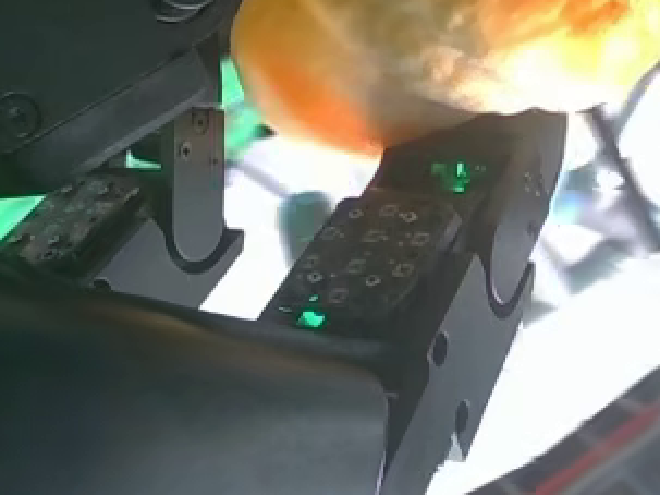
The estimated depth of point (591, 269) from the camera is 1.82 m.
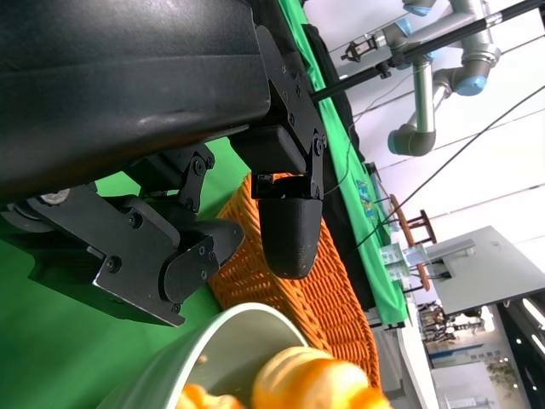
The estimated depth of point (477, 342) from the camera is 4.54 m.
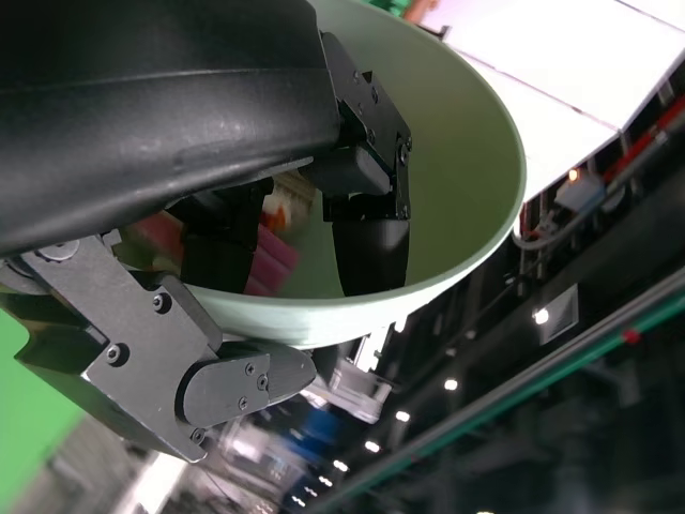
The estimated depth of point (512, 489) from the camera is 3.60 m.
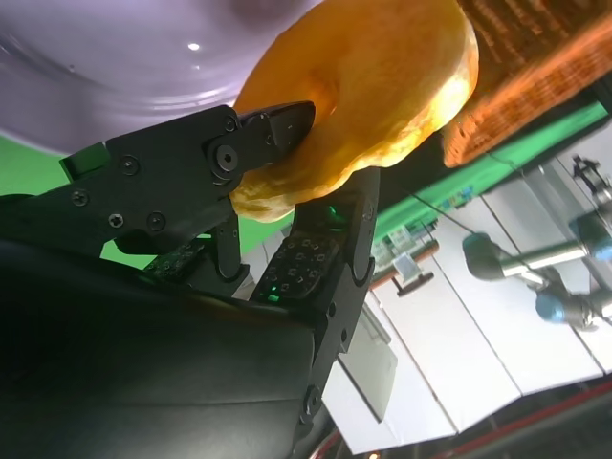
The estimated depth of point (374, 338) from the camera is 1.41 m.
